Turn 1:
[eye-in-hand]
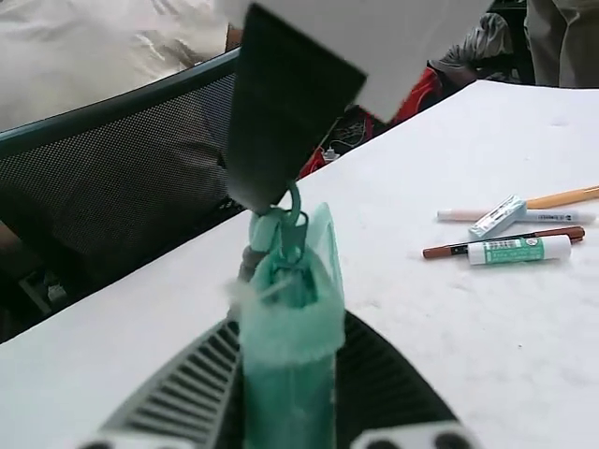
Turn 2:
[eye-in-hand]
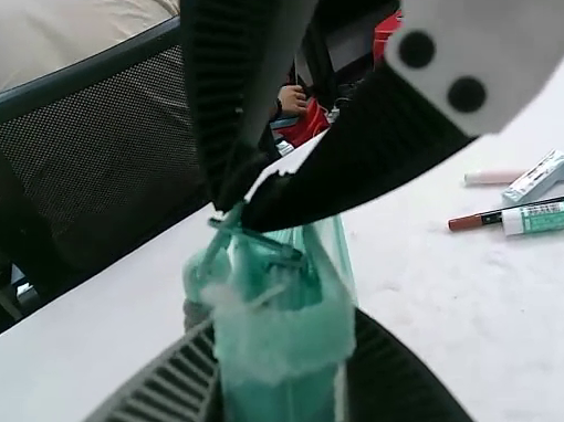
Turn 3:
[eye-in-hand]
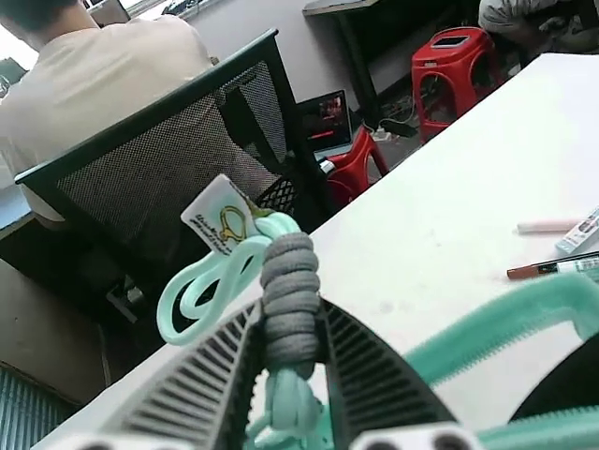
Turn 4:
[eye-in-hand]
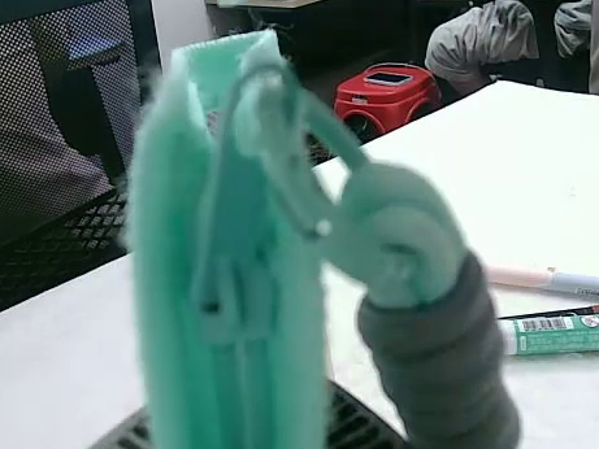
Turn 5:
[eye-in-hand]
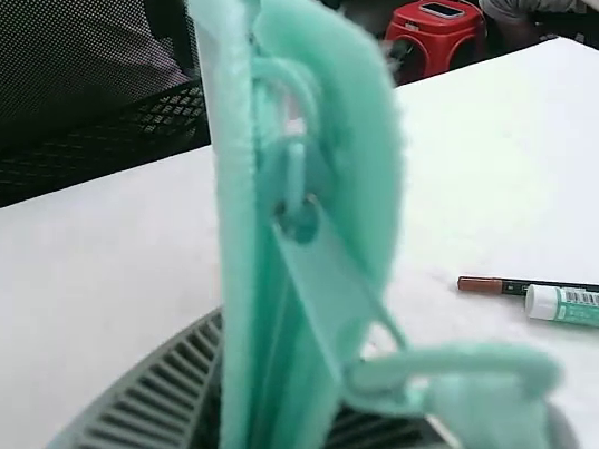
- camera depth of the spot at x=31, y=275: 34.5 cm
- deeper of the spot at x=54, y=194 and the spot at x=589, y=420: The spot at x=54, y=194
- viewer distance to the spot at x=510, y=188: 39.9 cm
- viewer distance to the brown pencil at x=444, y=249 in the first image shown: 40.8 cm
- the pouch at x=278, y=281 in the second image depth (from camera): 11.6 cm
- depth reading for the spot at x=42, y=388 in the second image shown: 41.4 cm
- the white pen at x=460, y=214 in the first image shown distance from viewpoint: 44.9 cm
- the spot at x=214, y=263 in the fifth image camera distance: 34.7 cm
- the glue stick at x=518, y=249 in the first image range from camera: 37.0 cm
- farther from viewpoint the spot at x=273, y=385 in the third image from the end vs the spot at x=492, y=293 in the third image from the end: The spot at x=492, y=293 in the third image from the end
